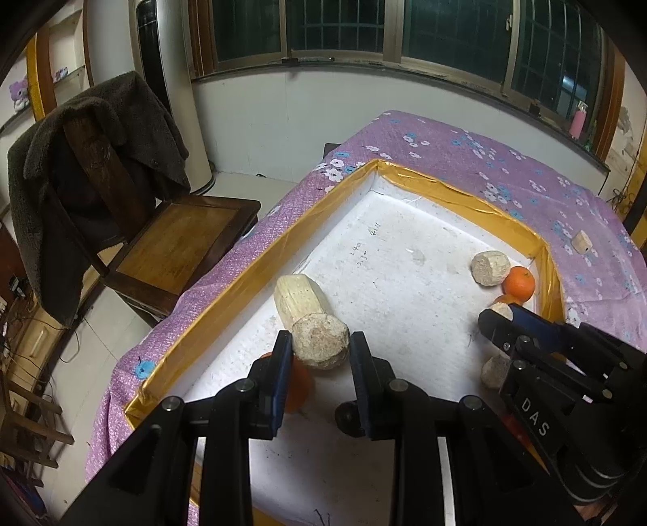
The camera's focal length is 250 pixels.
Which of point (341,110) or point (303,135) is the shorter distance from the camera?
point (341,110)

Which of point (459,160) or point (371,96) is the shorter distance from the camera?
point (459,160)

Which of point (283,344) or point (292,113) is the shorter distance from the camera?
point (283,344)

